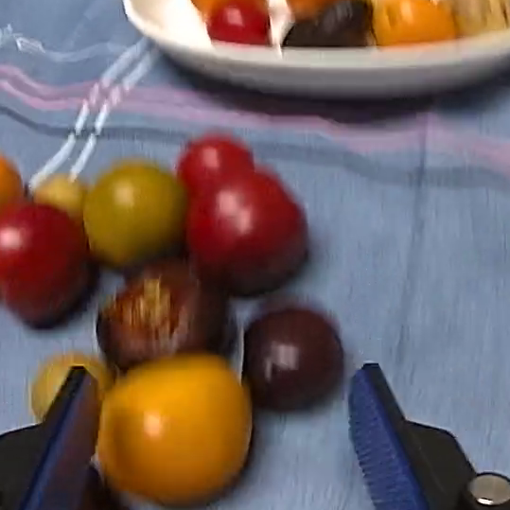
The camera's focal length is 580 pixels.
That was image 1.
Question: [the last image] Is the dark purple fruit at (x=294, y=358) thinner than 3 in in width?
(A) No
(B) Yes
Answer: (B)

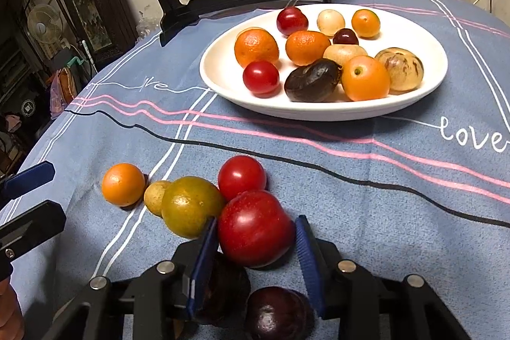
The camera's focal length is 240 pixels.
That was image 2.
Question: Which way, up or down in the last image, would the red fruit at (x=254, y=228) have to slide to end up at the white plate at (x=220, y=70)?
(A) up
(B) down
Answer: (A)

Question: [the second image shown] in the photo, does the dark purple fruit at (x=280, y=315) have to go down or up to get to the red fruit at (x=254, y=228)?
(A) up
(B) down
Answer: (A)

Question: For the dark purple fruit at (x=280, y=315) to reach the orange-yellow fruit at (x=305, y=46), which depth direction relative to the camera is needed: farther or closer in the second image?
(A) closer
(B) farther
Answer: (B)

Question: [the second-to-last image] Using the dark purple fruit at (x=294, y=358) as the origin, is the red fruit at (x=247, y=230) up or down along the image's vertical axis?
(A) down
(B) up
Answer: (B)

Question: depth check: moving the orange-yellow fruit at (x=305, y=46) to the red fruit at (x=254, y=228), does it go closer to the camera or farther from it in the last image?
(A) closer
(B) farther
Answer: (A)

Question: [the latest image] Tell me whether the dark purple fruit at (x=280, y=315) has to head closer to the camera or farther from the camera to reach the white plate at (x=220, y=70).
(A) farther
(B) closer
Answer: (A)

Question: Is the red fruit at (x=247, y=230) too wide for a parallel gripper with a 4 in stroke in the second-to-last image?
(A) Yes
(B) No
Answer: (B)

